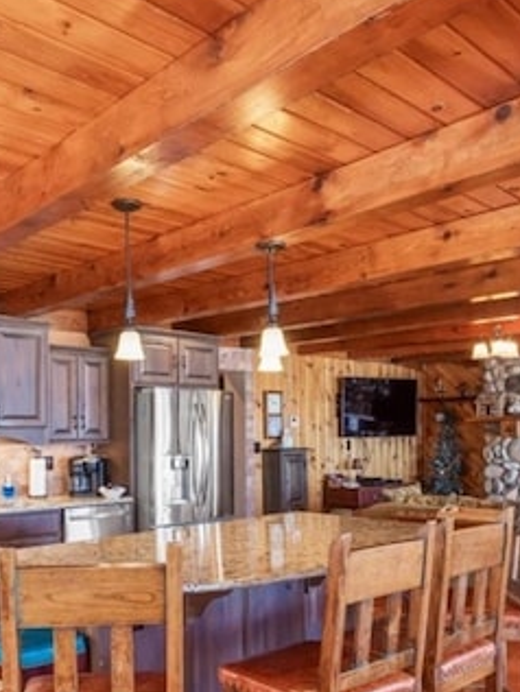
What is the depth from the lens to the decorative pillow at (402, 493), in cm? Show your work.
Edges: (381, 494), (422, 492)
Real size across the view ≈ 33.6 cm
Size in pixels = sqrt((422 - 381)^2 + (494 - 492)^2) = 41 px
Focal length ≈ 690 px
Depth = focal length * real size / size in pixels = 690 * 33.6 / 41 = 565.5 cm
